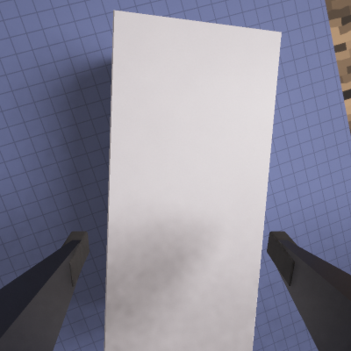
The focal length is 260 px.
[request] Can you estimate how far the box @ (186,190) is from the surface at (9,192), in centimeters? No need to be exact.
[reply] 18 centimeters
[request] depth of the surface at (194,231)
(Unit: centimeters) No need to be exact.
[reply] 19 centimeters
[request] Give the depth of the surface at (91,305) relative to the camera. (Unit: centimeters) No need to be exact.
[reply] 27 centimeters
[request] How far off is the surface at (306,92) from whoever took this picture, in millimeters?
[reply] 296 millimeters
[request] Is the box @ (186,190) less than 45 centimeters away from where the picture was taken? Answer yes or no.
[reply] yes
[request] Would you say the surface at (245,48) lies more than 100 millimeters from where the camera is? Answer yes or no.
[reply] yes
